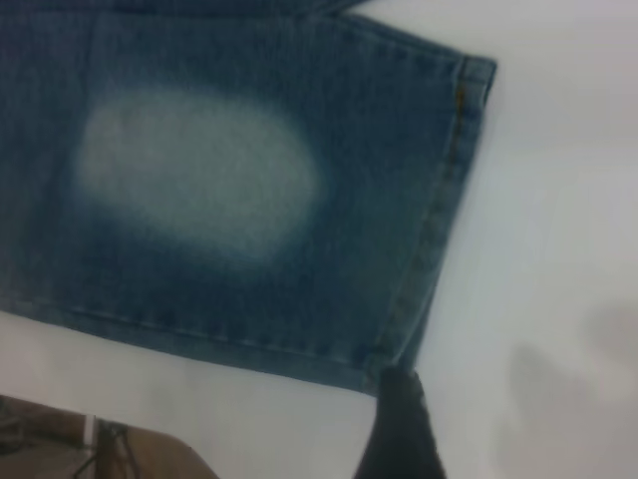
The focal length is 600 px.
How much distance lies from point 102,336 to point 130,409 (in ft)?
0.163

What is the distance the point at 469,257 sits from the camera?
12.70 inches

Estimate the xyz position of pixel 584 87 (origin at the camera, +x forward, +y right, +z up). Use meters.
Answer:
(0.316, 0.140, 0.082)

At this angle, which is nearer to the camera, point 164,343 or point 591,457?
point 591,457

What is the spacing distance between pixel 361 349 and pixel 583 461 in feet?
0.392

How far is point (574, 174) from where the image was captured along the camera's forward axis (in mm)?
311

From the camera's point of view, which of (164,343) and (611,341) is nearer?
(611,341)

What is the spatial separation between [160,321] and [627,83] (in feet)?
0.963

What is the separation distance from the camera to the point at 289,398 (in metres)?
0.345

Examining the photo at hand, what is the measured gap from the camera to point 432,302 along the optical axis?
326 mm

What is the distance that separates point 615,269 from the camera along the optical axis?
299 mm

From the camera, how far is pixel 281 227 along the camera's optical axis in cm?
36.2

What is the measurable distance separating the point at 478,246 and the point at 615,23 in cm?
13.5

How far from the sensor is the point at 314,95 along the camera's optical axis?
362mm

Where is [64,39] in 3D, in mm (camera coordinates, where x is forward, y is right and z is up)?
(426, -173, 143)

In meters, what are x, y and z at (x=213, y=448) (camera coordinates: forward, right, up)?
(0.357, -0.058, -0.119)

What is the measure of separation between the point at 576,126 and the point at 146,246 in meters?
0.263

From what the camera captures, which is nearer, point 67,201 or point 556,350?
point 556,350

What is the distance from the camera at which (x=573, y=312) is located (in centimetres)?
30.2

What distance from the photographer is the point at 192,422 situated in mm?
364

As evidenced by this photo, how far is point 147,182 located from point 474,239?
21.2 centimetres
